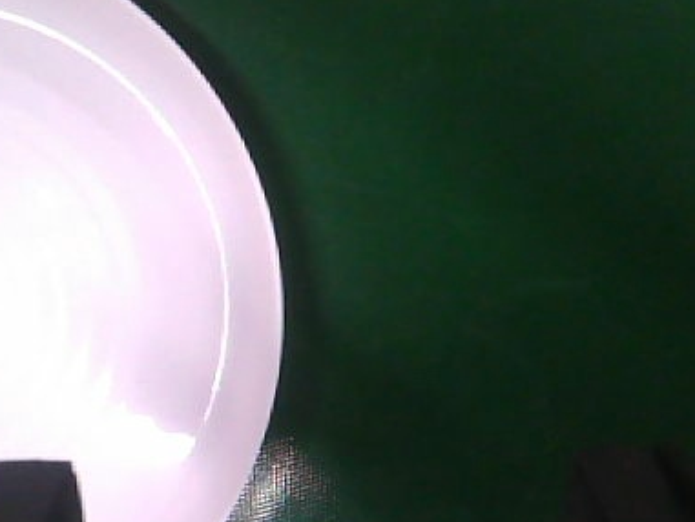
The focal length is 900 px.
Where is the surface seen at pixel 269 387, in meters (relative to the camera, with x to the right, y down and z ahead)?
(-0.019, 0.031, 0.221)

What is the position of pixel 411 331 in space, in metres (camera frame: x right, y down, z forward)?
(0.016, 0.018, 0.230)

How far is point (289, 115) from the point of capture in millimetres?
229

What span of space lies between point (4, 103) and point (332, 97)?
3.23 inches

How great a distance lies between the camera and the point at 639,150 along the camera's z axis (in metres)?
0.229

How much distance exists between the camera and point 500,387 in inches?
9.03

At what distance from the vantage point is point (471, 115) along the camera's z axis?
0.229m

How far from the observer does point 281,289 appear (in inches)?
8.91

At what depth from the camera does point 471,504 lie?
23.0cm

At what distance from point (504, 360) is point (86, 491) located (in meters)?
0.111

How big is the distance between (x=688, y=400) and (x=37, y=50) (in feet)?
0.603

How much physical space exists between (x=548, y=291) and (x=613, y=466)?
125 millimetres

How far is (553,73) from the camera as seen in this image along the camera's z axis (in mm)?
230

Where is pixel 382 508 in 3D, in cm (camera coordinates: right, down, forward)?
(0.9, 6.3, 23.0)

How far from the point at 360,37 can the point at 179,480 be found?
12.1 cm

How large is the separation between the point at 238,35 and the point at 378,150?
0.046 metres

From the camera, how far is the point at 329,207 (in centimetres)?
23.0

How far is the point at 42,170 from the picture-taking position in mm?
226
